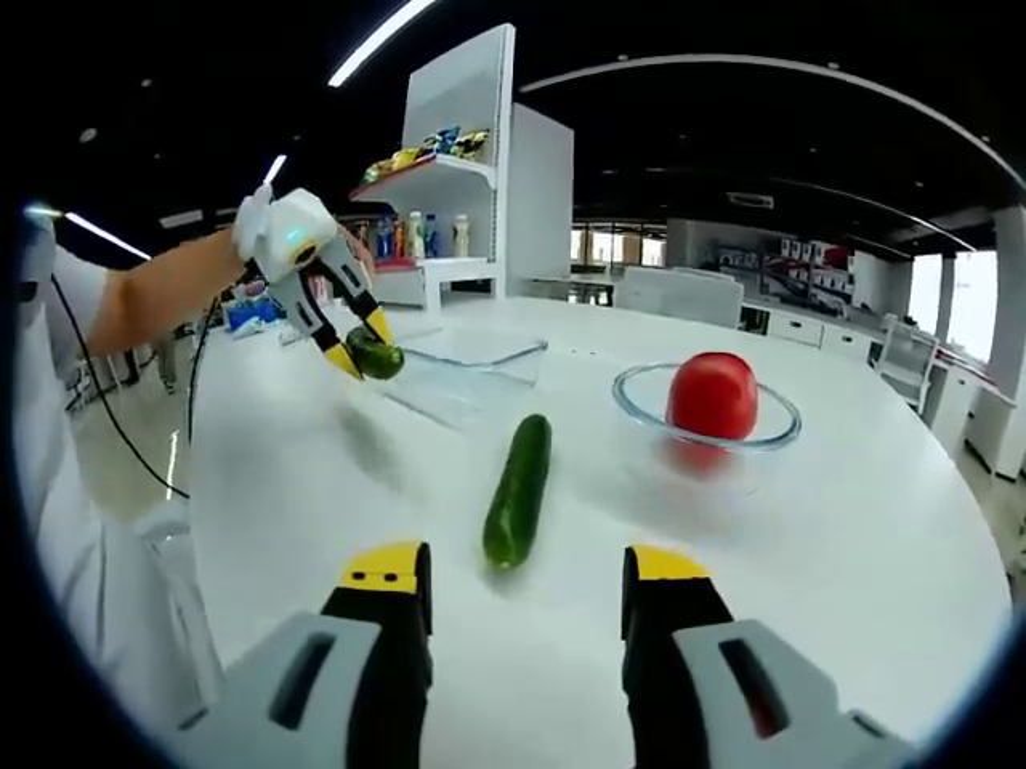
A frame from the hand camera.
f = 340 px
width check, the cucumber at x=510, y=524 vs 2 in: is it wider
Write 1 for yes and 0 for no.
0
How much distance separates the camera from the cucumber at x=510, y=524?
0.177 m
